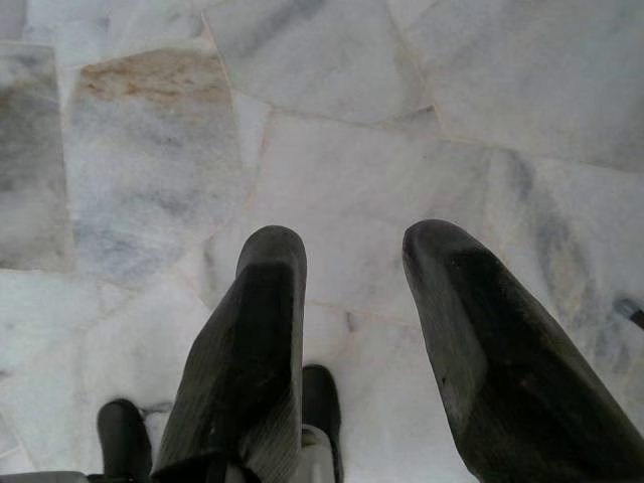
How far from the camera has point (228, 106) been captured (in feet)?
2.299

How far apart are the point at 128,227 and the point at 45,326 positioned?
0.688 feet

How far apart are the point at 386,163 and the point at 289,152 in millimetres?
165

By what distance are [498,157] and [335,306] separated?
369 mm

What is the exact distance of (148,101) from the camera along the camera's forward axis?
0.712 m

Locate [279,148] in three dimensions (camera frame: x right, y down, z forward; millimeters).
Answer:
(-67, -154, 686)

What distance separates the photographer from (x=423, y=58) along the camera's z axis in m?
0.700

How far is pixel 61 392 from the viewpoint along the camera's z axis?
654mm

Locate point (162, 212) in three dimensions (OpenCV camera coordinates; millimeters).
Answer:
(-263, -44, 682)

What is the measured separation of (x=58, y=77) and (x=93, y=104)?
0.283 ft

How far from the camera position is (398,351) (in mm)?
632

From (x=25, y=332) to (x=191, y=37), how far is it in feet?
1.903

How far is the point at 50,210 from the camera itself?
0.695m

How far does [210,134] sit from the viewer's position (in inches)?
27.38

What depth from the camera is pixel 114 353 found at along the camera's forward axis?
2.153ft

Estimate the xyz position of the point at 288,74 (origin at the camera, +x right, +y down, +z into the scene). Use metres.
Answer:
(-0.053, -0.286, 0.703)

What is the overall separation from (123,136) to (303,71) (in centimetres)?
33.4

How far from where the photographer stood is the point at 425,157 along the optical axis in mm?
675
